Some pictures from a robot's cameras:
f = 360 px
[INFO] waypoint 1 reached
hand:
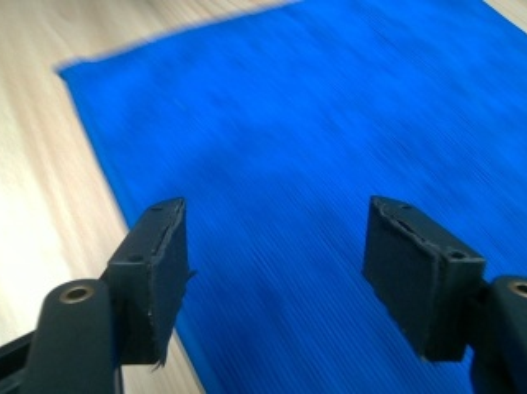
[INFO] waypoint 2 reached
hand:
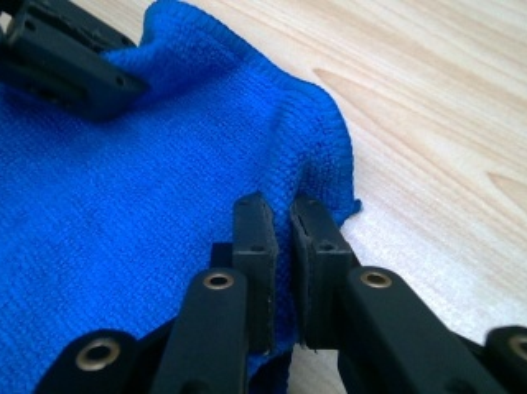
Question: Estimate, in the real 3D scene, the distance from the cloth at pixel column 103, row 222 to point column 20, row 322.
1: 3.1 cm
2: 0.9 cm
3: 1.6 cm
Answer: 1

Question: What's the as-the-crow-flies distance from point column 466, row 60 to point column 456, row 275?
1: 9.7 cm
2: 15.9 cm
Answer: 1

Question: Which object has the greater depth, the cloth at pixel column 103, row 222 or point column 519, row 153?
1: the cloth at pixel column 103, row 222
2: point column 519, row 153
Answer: 2

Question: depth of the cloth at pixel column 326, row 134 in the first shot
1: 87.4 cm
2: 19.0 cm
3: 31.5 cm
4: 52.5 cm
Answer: 2

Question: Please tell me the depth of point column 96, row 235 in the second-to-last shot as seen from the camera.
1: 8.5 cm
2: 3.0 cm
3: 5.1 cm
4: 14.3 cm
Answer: 4

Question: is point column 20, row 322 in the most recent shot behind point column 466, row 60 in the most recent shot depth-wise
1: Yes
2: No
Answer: 2

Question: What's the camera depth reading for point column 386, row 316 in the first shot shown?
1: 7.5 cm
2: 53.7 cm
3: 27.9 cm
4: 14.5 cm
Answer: 4

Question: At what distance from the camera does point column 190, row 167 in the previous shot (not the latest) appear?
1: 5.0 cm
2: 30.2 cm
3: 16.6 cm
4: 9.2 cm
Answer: 3

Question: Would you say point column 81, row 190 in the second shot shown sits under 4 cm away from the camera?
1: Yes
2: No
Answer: 2

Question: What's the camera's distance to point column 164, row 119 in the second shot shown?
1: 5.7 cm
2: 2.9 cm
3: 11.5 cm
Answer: 3

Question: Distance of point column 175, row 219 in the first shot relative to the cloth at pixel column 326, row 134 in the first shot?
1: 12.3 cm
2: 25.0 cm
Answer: 1

